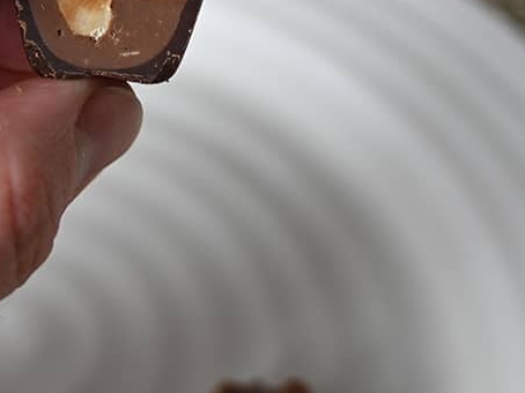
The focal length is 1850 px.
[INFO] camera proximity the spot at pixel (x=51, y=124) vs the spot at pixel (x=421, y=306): spot at pixel (x=51, y=124)
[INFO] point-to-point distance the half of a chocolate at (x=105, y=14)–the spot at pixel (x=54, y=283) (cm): 6.2
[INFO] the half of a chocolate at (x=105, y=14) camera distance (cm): 24.7
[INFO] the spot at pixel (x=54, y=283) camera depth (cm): 29.1
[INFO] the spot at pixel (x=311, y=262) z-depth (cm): 29.2
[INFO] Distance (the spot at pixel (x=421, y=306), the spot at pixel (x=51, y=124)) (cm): 8.2
